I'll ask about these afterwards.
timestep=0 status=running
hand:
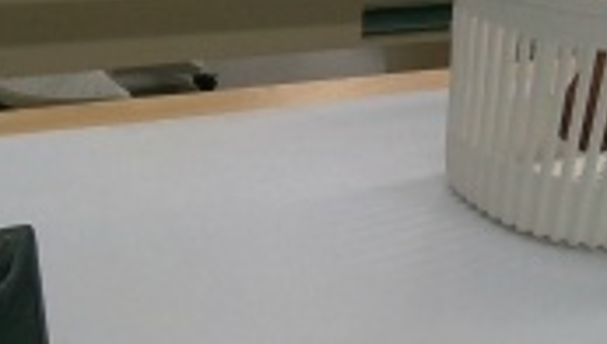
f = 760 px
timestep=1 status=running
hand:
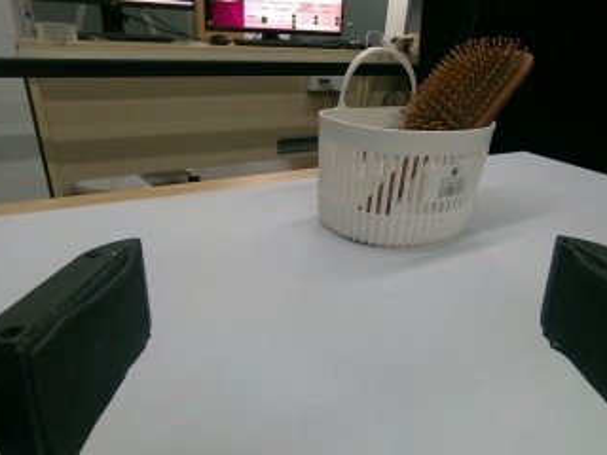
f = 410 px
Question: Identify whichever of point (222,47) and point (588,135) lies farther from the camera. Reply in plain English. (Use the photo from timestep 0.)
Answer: Of the pair point (222,47) and point (588,135), the one farther out is point (222,47).

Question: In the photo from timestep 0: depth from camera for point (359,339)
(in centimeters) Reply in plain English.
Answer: The camera sees point (359,339) at a depth of 24.8 cm.

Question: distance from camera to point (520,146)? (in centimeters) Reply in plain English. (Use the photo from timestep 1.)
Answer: From the lens, point (520,146) is about 119.6 cm away.

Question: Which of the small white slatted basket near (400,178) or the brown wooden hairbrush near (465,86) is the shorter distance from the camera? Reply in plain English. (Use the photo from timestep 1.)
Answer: Out of the small white slatted basket near (400,178) and the brown wooden hairbrush near (465,86), closest to the camera is the small white slatted basket.

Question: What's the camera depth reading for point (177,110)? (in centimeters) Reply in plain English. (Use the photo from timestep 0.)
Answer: Looking through the camera, point (177,110) is about 48.8 cm away.

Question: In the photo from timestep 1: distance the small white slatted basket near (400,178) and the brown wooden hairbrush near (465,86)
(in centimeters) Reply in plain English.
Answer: The distance separating the small white slatted basket near (400,178) and the brown wooden hairbrush near (465,86) is roughly 13.4 cm.

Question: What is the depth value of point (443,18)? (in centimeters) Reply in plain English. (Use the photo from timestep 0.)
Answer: The camera sees point (443,18) at a depth of 165.7 cm.

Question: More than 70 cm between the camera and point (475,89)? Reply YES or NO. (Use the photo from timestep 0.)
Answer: NO.

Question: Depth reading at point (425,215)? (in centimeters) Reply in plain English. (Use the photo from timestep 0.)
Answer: The camera is separated from point (425,215) by 32.6 cm.

